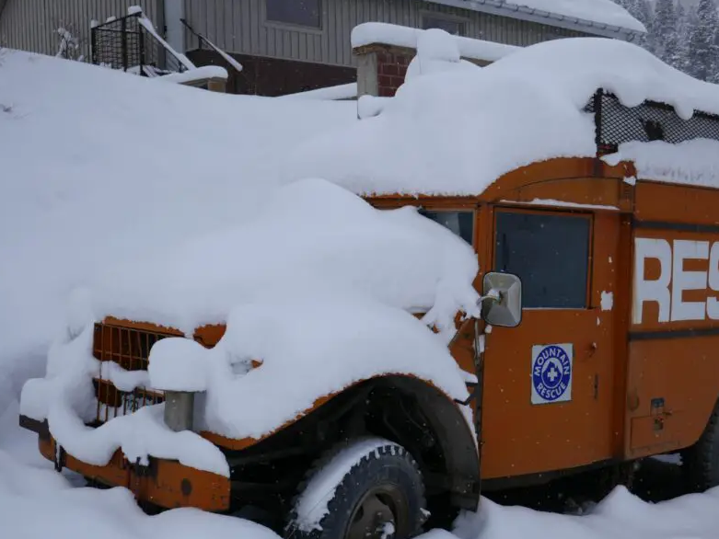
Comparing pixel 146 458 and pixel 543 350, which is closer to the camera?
pixel 146 458

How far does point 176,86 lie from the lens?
1158 cm

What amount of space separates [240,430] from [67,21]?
20628 mm

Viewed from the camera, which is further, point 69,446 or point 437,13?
point 437,13

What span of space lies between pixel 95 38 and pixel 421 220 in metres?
14.8

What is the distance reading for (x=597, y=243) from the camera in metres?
4.93

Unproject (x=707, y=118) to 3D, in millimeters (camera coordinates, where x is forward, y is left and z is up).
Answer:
(5589, -2223, 968)

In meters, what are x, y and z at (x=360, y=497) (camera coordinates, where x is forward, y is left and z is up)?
(3.74, 0.00, -0.97)

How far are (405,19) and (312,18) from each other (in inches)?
91.9

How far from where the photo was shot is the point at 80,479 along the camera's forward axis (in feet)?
15.0

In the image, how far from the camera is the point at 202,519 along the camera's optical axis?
349 centimetres

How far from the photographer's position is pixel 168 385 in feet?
11.4

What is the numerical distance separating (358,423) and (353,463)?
40 cm

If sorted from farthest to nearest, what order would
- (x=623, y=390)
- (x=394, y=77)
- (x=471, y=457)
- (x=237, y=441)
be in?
(x=394, y=77), (x=623, y=390), (x=471, y=457), (x=237, y=441)

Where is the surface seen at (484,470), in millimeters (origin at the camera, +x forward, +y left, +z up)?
(4398, -627, -1008)

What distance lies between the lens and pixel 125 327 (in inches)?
163

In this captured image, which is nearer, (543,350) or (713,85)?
(543,350)

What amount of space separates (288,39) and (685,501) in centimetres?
1539

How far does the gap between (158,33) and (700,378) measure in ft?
51.6

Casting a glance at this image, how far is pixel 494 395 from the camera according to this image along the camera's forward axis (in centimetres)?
441

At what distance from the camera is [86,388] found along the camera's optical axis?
13.9 feet

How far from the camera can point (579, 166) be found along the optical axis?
4.73 m

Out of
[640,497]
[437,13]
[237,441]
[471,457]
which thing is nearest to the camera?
[237,441]
